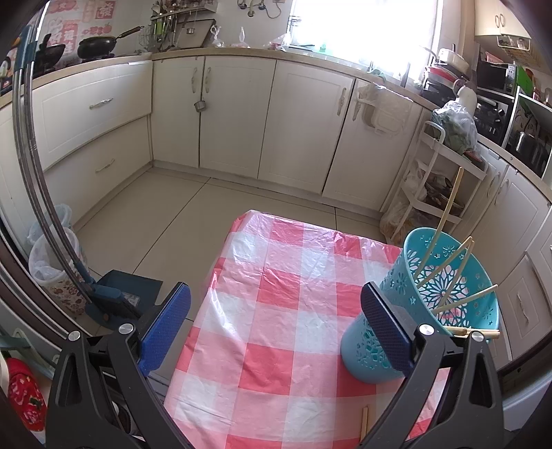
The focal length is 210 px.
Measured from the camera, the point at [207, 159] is 1184 millimetres away.
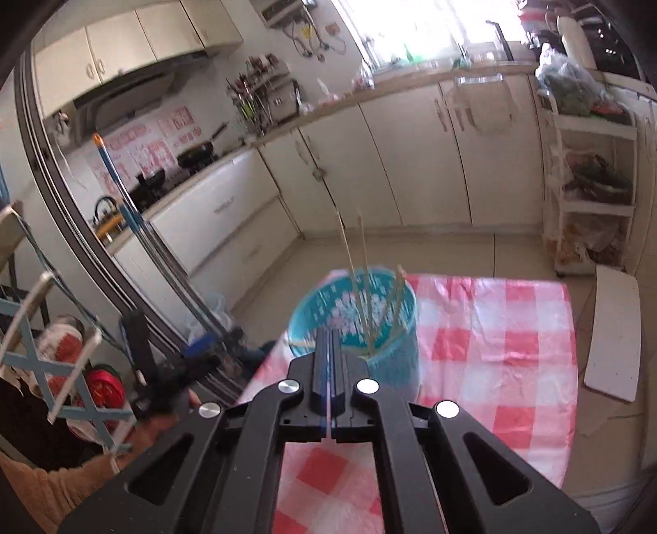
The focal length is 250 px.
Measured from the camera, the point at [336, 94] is 1263 millimetres away.
